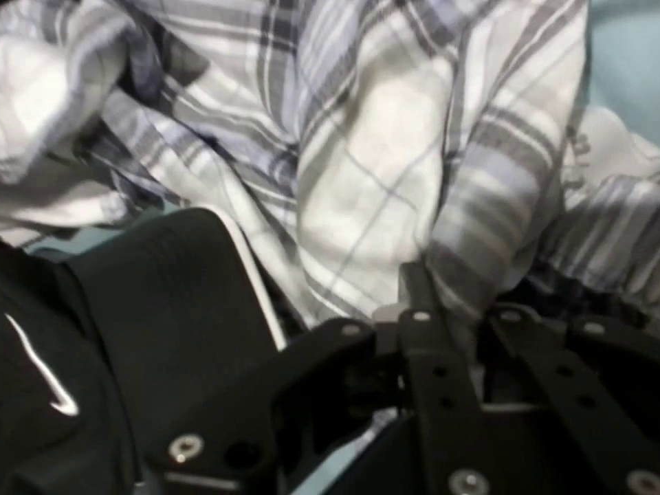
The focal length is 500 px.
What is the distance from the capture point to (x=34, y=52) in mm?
256

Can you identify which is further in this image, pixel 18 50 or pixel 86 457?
pixel 18 50

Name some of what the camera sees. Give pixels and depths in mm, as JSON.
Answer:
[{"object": "black cap", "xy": [77, 344], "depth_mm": 217}, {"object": "white swoosh", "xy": [60, 401], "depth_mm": 225}, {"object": "checked garment", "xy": [372, 165], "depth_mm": 178}]

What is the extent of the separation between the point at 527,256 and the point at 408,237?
0.127 feet

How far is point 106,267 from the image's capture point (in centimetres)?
23.7

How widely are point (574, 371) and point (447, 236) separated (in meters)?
0.064

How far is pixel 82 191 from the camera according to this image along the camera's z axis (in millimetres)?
257

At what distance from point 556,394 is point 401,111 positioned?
0.374ft

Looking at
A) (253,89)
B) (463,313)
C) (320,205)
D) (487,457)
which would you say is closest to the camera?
(487,457)

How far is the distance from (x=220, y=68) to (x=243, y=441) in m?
0.209

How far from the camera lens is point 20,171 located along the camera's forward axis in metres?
0.212

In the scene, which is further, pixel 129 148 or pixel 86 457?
pixel 129 148

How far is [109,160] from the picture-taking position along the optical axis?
9.91 inches

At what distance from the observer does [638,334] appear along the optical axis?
0.118 meters

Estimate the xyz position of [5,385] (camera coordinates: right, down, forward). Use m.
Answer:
(-0.155, 0.066, 0.247)

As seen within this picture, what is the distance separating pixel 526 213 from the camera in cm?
14.9

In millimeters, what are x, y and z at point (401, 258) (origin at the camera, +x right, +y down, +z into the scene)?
(24, 4, 170)

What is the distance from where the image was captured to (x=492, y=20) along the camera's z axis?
0.552 ft
